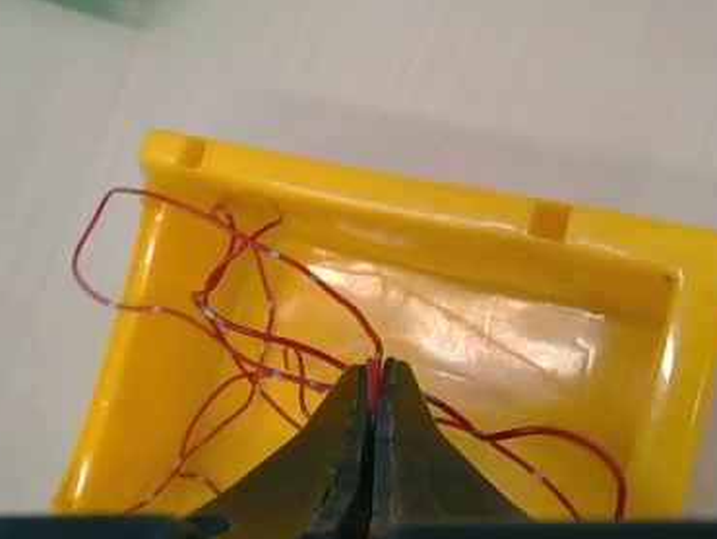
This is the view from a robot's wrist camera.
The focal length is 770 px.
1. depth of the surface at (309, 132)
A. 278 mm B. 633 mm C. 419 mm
A
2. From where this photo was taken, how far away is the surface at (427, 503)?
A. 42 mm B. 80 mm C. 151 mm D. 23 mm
B
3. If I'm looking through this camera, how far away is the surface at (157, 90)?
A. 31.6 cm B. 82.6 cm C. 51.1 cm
A
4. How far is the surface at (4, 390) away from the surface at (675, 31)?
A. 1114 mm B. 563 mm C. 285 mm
C
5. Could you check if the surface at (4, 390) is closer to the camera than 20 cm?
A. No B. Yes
A
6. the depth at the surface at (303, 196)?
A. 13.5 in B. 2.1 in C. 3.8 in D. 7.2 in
D
